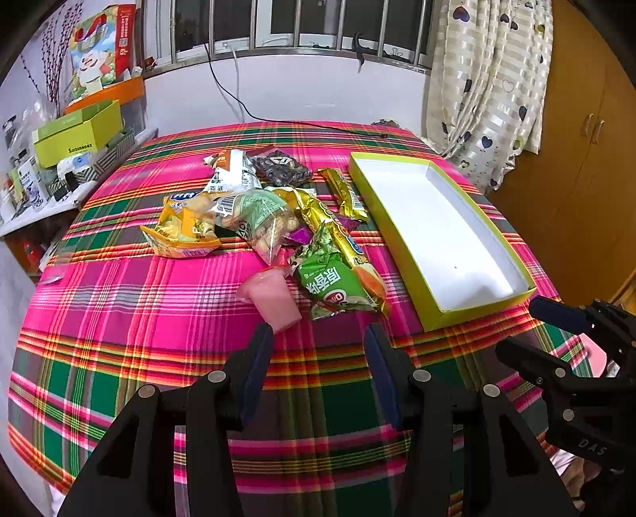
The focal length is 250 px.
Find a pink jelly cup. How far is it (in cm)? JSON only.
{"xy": [266, 289], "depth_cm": 17.2}
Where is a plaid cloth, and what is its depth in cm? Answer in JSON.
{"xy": [129, 318], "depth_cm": 17.5}
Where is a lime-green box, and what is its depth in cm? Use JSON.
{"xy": [460, 270], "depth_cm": 23.7}
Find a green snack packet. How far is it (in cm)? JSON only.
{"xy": [323, 273], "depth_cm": 17.4}
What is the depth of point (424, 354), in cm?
17.7
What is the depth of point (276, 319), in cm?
17.0
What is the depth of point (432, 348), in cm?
18.0
